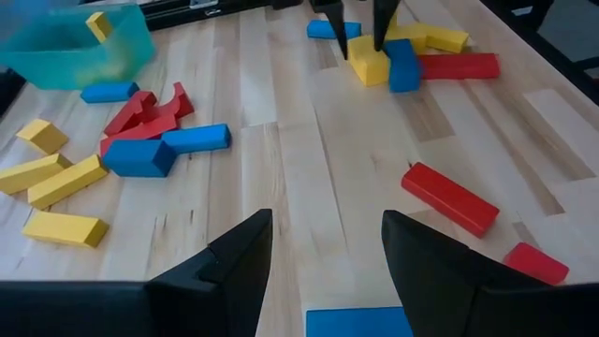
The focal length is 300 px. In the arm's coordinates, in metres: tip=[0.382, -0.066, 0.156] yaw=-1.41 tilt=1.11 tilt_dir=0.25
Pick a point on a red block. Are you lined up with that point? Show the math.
Red block: pixel (456, 202)
Spot straight below the gripper: (351, 328)
Error right in the image ≈ 0.093 m
Error up in the image ≈ 0.087 m
Image right, in the arm's axes = (cos(yaw), sin(yaw)) = (cos(-1.41), sin(-1.41)) = (0.160, -0.987)
Image up, in the arm's axes = (-sin(yaw), cos(yaw)) = (0.987, 0.160)
Move = error right × image right + error up × image up = 0.093 × (0.160, -0.987) + 0.087 × (0.987, 0.160) = (0.101, -0.078) m
Goal = tip + move = (0.382, -0.066) + (0.101, -0.078) = (0.483, -0.144) m
Distance to move = √(0.101² + (-0.078)²) = 0.128 m
Lined up (within 0.02 m)? 0.128 ≥ 0.02, so no
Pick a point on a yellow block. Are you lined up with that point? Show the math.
Yellow block: pixel (84, 173)
Spot straight below the gripper: (351, 328)
Error right in the image ≈ -0.268 m
Error up in the image ≈ 0.157 m
Image right, in the arm's axes = (cos(yaw), sin(yaw)) = (cos(-1.41), sin(-1.41)) = (0.160, -0.987)
Image up, in the arm's axes = (-sin(yaw), cos(yaw)) = (0.987, 0.160)
Move = error right × image right + error up × image up = -0.268 × (0.160, -0.987) + 0.157 × (0.987, 0.160) = (0.112, 0.290) m
Goal = tip + move = (0.382, -0.066) + (0.112, 0.290) = (0.494, 0.224) m
Distance to move = √(0.112² + 0.290²) = 0.311 m
Lined up (within 0.02 m)? 0.311 ≥ 0.02, so no
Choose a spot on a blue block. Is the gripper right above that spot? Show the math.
Blue block: pixel (136, 158)
Spot straight below the gripper: (351, 328)
Error right in the image ≈ -0.199 m
Error up in the image ≈ 0.157 m
Image right, in the arm's axes = (cos(yaw), sin(yaw)) = (cos(-1.41), sin(-1.41)) = (0.160, -0.987)
Image up, in the arm's axes = (-sin(yaw), cos(yaw)) = (0.987, 0.160)
Move = error right × image right + error up × image up = -0.199 × (0.160, -0.987) + 0.157 × (0.987, 0.160) = (0.123, 0.222) m
Goal = tip + move = (0.382, -0.066) + (0.123, 0.222) = (0.505, 0.156) m
Distance to move = √(0.123² + 0.222²) = 0.254 m
Lined up (within 0.02 m)? 0.254 ≥ 0.02, so no
